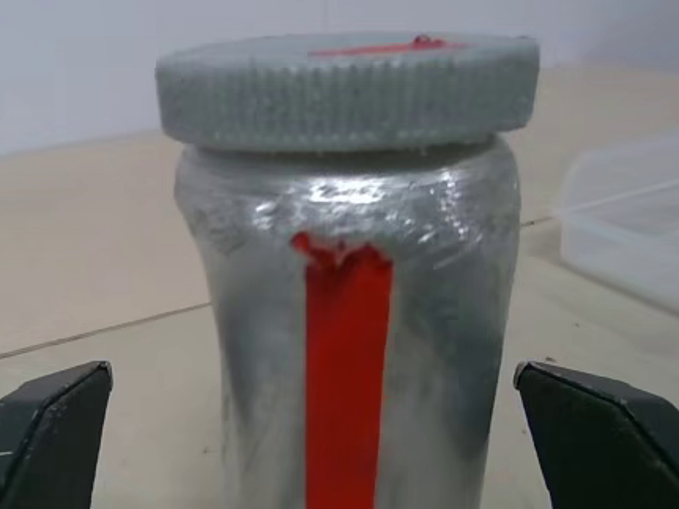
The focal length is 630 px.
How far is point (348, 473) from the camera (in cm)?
7.5
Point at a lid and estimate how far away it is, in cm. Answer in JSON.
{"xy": [347, 87], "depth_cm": 6.1}
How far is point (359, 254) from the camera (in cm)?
6.4
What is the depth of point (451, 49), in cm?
6.2
